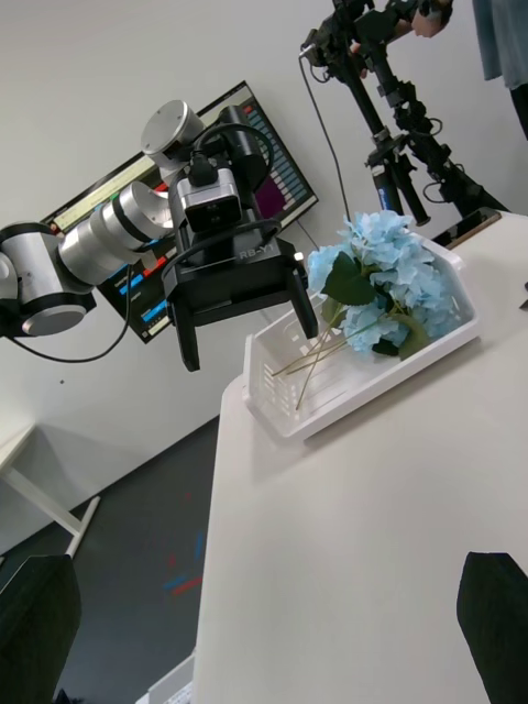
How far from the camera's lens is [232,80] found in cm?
204.0

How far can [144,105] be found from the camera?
205.6 centimetres

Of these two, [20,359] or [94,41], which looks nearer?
[94,41]

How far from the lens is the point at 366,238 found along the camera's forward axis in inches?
24.50

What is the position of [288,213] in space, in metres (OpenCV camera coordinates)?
(0.148, -0.681, 2.107)

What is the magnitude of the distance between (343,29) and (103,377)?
90.14 inches

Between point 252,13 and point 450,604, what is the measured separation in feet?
7.76

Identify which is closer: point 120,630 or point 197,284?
point 197,284

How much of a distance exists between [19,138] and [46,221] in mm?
674

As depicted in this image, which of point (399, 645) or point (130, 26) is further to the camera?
point (130, 26)

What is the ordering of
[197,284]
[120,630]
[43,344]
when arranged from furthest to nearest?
[43,344] > [120,630] > [197,284]

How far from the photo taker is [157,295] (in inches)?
74.39

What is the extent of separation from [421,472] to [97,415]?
2.63m

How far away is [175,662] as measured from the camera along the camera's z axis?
1.55m

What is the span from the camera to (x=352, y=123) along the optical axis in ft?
6.99

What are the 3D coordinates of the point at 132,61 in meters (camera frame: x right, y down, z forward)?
(-0.584, -1.359, 1.985)

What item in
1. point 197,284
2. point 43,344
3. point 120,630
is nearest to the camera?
point 197,284

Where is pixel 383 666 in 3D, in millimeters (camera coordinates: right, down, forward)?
(106, 265, 363)

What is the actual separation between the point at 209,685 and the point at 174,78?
2.31m

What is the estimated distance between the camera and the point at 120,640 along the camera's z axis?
1821 mm

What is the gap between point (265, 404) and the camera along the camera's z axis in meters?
0.69

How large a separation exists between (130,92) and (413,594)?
2.32 m

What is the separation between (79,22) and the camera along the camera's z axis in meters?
1.91
